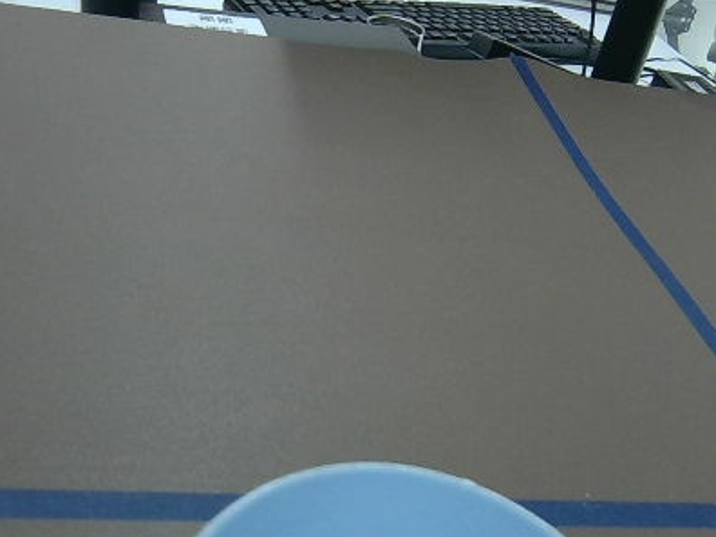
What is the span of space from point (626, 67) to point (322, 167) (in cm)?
36.9

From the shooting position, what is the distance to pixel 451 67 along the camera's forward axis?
1.905 ft

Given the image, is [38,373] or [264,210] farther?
[264,210]

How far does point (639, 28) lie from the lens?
0.674 metres

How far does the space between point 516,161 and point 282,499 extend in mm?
352

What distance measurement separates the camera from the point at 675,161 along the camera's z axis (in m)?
0.516

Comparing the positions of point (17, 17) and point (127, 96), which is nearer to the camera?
point (127, 96)

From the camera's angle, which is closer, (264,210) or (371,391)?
(371,391)

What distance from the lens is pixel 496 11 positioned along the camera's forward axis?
3.405 ft

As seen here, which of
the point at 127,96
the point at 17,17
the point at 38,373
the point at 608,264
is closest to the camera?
the point at 38,373

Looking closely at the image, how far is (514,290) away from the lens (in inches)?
14.26

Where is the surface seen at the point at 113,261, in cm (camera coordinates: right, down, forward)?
(-9.6, -0.3, 32.4)

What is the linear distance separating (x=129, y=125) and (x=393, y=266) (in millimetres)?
162

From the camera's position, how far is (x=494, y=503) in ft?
0.528

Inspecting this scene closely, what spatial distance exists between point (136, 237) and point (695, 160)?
1.163 ft

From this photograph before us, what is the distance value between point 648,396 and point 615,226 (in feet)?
0.436

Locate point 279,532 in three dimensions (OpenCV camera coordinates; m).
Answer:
(-0.015, 0.050, 0.154)

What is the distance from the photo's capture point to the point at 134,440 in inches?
9.83

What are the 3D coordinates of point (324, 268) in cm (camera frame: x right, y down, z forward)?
(-1.4, 0.0, 34.8)

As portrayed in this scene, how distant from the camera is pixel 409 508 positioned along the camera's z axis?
6.43 inches

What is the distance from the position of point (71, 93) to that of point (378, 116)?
17.1cm

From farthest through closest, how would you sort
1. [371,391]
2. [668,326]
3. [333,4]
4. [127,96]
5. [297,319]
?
[333,4] → [127,96] → [668,326] → [297,319] → [371,391]

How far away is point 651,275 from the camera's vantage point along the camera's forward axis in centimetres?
39.5
